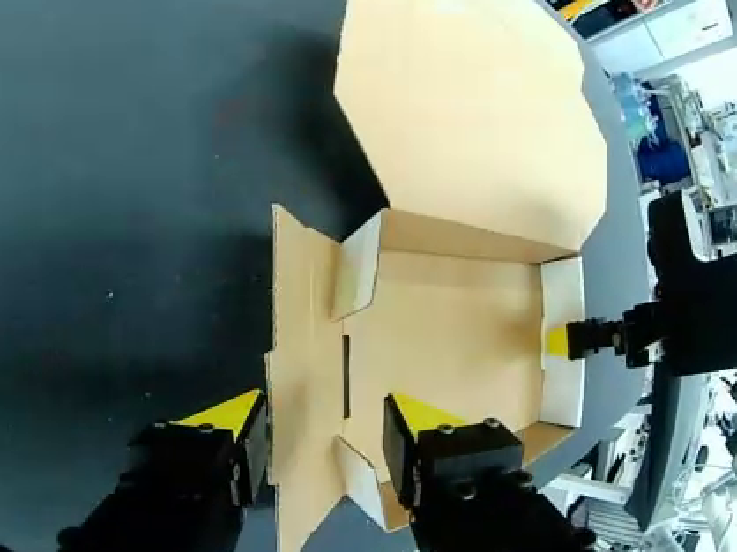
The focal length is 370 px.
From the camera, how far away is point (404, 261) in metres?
0.209

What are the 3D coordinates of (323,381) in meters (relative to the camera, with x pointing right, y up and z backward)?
(-0.018, -0.045, -0.153)

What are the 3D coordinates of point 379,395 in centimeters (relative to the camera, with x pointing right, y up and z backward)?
(0.7, -6.4, -19.3)

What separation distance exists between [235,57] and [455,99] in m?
0.117

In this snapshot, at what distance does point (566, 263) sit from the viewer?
0.265 metres

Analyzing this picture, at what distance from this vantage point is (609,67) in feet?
10.183

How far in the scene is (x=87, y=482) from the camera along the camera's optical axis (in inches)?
4.30

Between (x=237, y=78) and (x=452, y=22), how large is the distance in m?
0.116

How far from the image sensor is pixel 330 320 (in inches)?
6.54

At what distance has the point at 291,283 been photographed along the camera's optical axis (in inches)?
4.71

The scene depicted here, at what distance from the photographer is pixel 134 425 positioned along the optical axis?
0.413 feet

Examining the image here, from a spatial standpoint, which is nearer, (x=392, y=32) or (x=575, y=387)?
(x=392, y=32)

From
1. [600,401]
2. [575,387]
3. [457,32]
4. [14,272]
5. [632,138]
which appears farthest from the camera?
[632,138]

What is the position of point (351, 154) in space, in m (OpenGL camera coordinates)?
(-0.008, 0.067, -0.197)

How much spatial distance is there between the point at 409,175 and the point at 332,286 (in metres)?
0.061

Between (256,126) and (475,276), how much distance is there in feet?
0.537

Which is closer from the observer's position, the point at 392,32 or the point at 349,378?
the point at 392,32

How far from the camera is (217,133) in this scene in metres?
0.157

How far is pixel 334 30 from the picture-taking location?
0.658 ft

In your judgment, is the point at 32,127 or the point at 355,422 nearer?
the point at 32,127

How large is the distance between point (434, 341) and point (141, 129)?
0.193 metres

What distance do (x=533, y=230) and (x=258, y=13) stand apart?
0.213 metres

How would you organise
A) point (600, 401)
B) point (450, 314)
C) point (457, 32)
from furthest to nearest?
point (600, 401) > point (450, 314) > point (457, 32)
